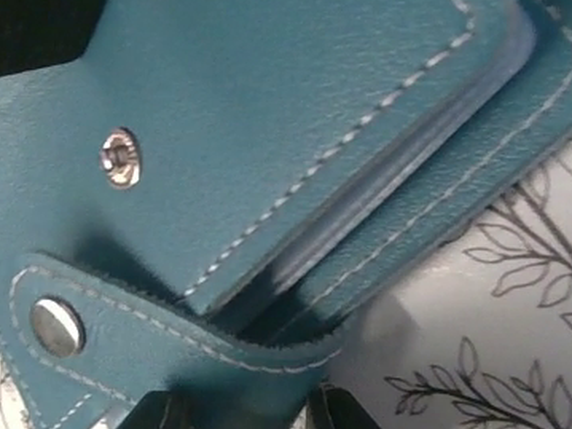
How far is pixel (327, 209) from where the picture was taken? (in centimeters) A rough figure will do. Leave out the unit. 8
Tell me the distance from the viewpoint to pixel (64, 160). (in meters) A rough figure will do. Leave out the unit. 0.10
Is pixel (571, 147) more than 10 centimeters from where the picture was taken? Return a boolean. false
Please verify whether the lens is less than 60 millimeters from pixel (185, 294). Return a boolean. false
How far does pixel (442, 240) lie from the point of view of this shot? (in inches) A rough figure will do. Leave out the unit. 3
